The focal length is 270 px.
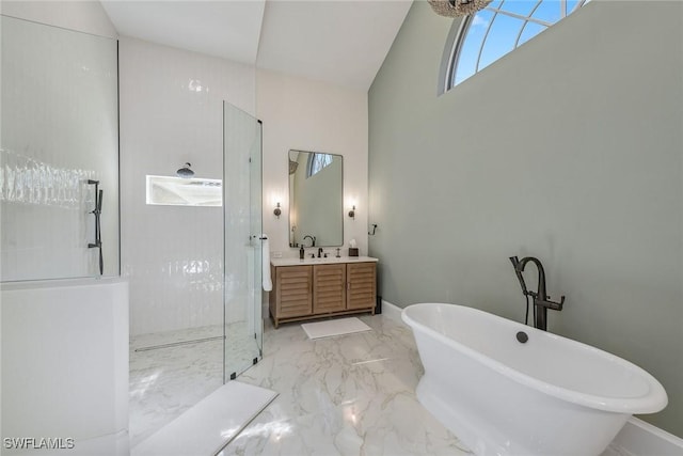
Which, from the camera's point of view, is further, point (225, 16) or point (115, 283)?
point (225, 16)

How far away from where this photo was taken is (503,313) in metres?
2.27

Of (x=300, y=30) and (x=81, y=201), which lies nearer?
(x=81, y=201)

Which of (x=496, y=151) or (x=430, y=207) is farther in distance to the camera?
(x=430, y=207)

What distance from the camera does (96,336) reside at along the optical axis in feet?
3.95

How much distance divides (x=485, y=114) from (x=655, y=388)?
2.10m

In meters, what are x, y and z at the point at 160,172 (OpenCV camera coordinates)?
(-2.09, -0.64, 3.10)

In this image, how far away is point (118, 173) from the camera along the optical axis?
2918 millimetres

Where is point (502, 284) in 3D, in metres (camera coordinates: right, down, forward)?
(1.36, 0.48, 2.27)

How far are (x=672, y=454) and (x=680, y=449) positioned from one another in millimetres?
49

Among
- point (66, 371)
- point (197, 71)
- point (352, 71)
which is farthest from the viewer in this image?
point (352, 71)

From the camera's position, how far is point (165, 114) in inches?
123

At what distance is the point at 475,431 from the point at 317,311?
6.98 ft

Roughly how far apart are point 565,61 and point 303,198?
2.96m

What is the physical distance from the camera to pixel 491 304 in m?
2.37

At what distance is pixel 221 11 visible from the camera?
8.70ft

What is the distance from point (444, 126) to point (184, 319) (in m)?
3.67

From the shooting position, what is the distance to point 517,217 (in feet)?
7.04

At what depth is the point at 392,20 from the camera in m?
3.39

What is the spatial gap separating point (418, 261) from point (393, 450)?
201cm

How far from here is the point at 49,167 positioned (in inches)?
59.9

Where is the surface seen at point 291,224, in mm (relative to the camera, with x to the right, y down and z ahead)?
(-699, -45, 3779)

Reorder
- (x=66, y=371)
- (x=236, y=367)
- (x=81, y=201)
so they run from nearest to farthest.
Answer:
(x=66, y=371) < (x=81, y=201) < (x=236, y=367)
